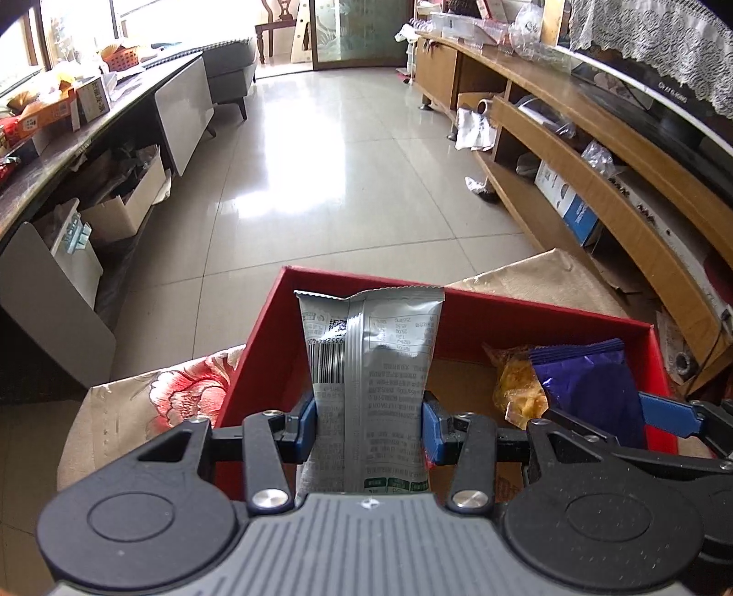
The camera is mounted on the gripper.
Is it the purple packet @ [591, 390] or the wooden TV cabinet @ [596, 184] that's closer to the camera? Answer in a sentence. Of the purple packet @ [591, 390] and the wooden TV cabinet @ [596, 184], the camera is closer to the purple packet.
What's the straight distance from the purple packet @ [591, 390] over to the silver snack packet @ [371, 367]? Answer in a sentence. Between the purple packet @ [591, 390] and the silver snack packet @ [371, 367], the distance is 4.9 in.
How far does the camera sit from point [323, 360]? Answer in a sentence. Point [323, 360] lies at roughly 5.3 in from the camera.
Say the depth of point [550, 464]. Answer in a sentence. The z-distance from the camera to point [550, 464] is 2.7 in.
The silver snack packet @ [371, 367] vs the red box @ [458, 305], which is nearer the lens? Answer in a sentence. Between the silver snack packet @ [371, 367] and the red box @ [458, 305], the one that comes first in depth is the silver snack packet.
